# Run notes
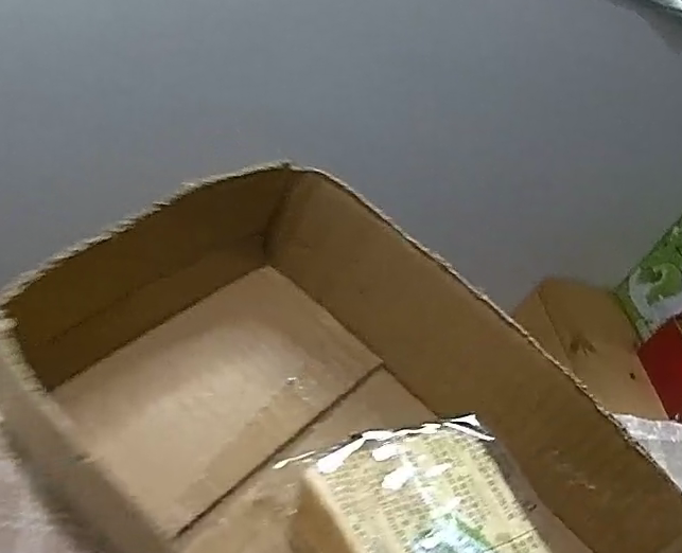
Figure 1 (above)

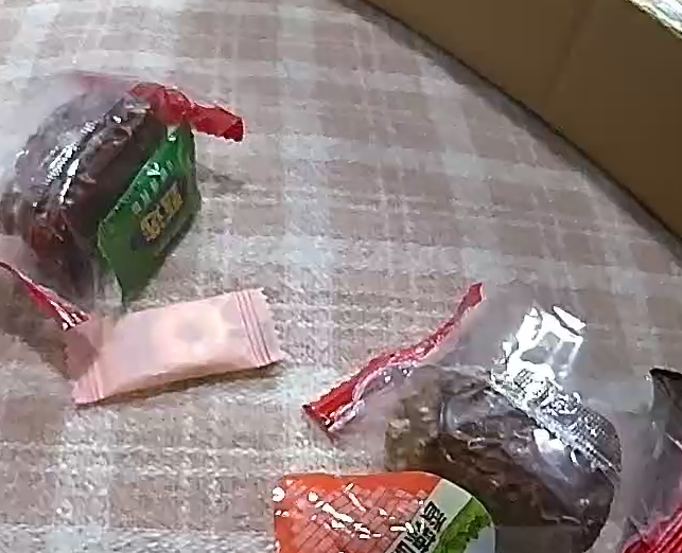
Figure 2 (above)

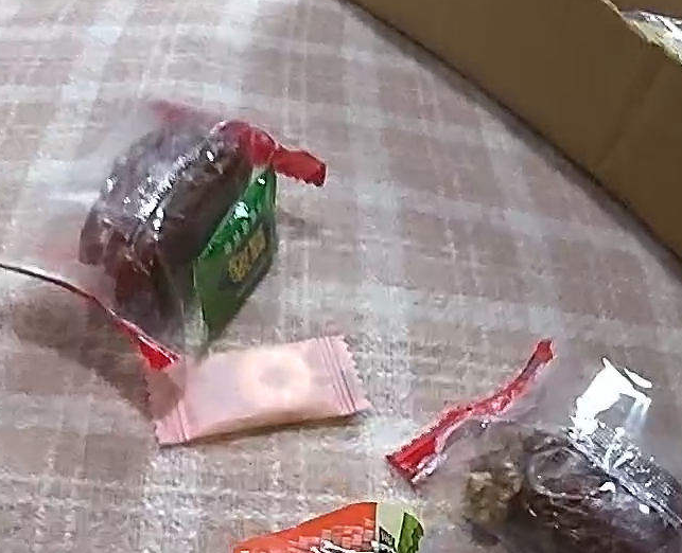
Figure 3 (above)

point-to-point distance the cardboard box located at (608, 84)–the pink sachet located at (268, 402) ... 151 millimetres.
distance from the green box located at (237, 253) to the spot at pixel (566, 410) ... 84 millimetres.
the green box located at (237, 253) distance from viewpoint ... 151 millimetres.
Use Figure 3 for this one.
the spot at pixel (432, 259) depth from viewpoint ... 186 millimetres.
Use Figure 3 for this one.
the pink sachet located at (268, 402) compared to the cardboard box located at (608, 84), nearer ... The pink sachet.
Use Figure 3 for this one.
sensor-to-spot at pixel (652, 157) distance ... 202 millimetres.
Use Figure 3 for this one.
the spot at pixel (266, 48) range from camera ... 234 millimetres.
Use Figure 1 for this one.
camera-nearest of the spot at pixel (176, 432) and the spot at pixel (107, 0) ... The spot at pixel (176, 432).
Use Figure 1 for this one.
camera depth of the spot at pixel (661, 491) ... 250 millimetres.
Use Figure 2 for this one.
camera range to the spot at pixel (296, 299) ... 161 millimetres.
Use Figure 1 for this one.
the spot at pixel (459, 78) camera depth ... 662 millimetres.
